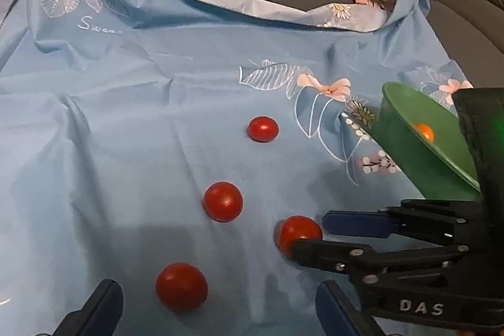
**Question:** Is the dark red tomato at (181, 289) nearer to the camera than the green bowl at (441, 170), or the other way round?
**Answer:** The dark red tomato.

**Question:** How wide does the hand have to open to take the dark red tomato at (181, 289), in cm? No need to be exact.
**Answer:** 3 centimeters.

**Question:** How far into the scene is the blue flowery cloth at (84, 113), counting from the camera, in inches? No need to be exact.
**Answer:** 9 inches.

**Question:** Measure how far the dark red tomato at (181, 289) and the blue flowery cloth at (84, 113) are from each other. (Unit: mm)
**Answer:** 195 millimeters.

